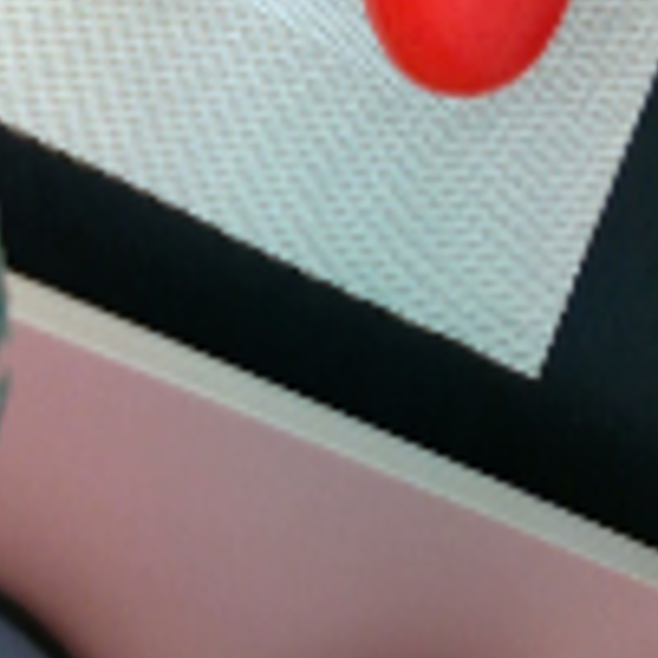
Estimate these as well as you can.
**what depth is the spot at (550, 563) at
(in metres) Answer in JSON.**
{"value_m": 0.181}

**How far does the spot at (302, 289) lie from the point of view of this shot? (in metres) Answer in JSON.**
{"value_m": 0.194}

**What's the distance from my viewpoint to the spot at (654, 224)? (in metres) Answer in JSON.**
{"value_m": 0.183}

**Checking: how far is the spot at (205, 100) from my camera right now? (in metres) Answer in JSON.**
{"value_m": 0.180}

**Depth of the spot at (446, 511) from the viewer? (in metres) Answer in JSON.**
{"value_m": 0.178}

